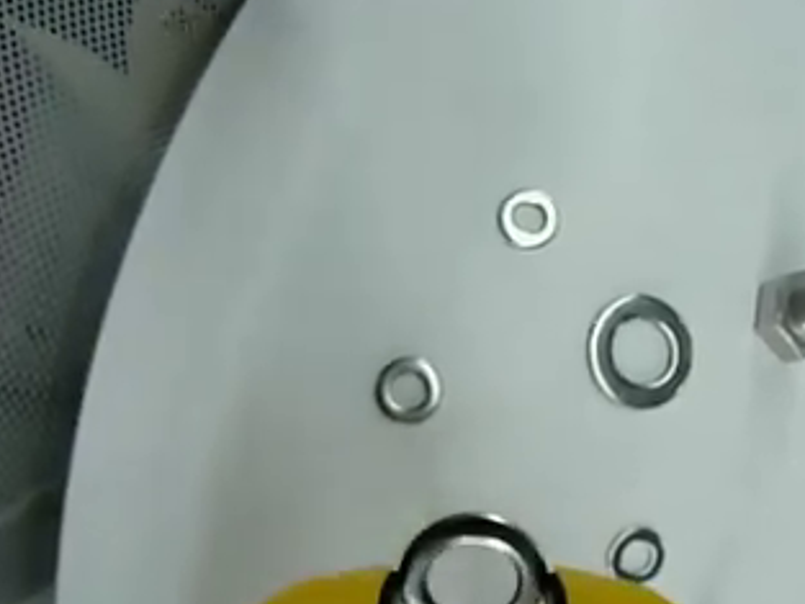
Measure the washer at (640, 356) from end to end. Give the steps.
Actual size ≈ 3.7 cm
Edge pixels: (640, 294), (640, 407)
Size in the image = 407 − 294 = 113 px
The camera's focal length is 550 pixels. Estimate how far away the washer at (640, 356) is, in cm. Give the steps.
Distance from the camera = focal length × actual size / size in the image = 550 × 3.7 / 113 = 18.0 cm
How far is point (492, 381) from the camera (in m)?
0.17
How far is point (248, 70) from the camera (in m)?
0.18
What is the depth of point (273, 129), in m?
0.17
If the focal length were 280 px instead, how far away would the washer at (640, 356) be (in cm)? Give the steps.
Distance from the camera = focal length × actual size / size in the image = 280 × 3.7 / 113 = 9.2 cm
